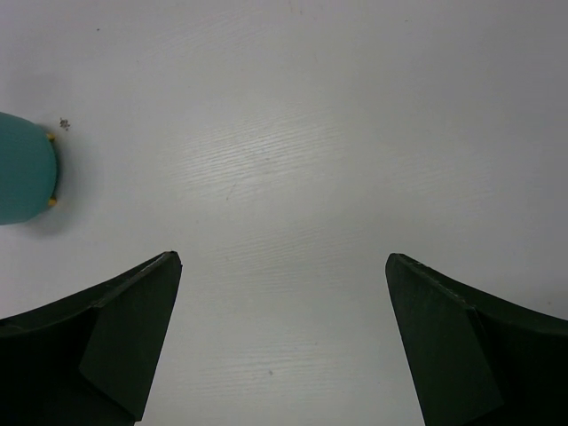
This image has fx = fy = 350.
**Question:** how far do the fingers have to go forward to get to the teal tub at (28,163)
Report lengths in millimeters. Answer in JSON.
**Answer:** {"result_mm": 234}

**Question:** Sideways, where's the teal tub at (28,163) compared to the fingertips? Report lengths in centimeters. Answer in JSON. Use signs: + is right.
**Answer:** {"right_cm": -30.7}

